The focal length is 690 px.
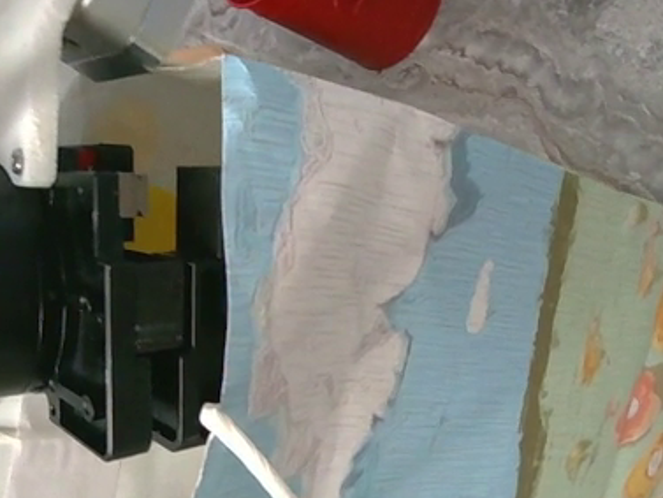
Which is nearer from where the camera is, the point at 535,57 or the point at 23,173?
the point at 23,173

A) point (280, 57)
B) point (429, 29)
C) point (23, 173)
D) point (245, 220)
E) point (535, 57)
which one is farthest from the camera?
point (280, 57)

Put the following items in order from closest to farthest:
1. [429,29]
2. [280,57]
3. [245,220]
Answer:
[245,220] → [429,29] → [280,57]

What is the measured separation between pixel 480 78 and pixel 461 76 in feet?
0.051

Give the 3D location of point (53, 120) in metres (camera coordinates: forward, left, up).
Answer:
(0.149, 0.060, 0.028)

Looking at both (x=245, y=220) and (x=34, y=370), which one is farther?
(x=34, y=370)

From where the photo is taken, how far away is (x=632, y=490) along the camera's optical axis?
11.16 inches

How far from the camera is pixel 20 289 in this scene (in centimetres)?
14.5

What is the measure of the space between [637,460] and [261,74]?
9.49 inches

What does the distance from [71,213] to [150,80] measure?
46mm

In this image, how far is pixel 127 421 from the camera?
0.139 metres

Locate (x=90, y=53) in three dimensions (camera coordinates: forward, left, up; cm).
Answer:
(16.8, 5.8, 4.7)

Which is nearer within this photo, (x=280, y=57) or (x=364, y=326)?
(x=364, y=326)

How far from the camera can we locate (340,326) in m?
0.146

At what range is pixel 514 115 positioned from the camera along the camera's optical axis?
1.364 feet

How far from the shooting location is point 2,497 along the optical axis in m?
0.210

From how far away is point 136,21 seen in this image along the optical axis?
159 mm

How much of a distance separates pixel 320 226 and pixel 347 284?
0.050ft

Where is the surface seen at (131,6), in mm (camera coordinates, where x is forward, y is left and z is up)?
(158, 46, 55)

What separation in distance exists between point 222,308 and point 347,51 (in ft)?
1.210

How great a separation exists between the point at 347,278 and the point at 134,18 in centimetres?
7.7

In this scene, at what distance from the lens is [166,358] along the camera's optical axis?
0.148m

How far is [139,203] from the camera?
0.143 meters
